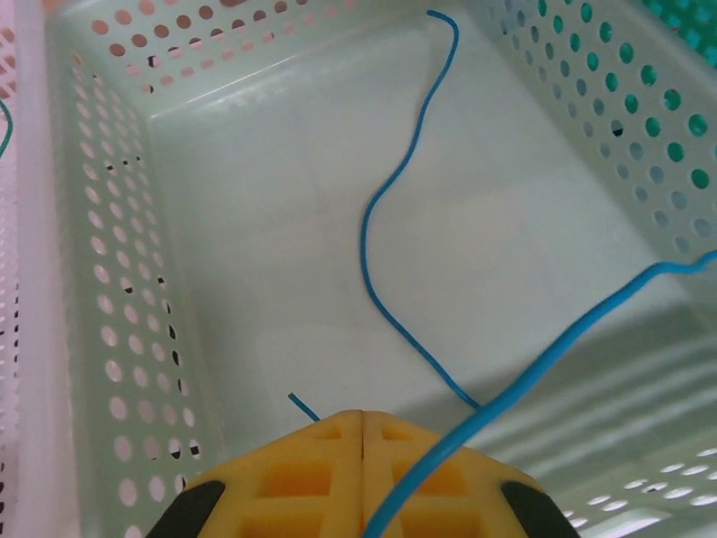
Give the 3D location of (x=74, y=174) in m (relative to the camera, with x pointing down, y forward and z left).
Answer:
(-0.044, 0.197, 0.126)

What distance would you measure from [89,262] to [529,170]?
0.726ft

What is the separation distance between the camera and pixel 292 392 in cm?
21.9

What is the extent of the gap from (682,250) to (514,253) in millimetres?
72

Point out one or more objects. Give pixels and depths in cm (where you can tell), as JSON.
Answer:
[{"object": "pale green basket", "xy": [123, 280], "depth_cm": 20.1}, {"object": "blue cable", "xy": [364, 238]}]

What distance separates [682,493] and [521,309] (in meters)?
0.096

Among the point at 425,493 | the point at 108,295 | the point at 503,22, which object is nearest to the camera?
the point at 425,493

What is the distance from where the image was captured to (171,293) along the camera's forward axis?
0.241 metres

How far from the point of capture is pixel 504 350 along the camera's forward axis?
8.26 inches

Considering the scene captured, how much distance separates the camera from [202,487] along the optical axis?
6.4 cm

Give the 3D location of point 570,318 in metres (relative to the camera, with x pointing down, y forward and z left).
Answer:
(0.023, 0.210, -0.102)

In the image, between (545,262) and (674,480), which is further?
(545,262)

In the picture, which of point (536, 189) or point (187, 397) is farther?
point (536, 189)

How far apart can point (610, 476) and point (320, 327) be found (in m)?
0.144

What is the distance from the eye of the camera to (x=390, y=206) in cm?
25.1

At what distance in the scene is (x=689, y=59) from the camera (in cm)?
15.9

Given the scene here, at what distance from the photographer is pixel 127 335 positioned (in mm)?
186

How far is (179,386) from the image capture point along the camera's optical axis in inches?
8.34
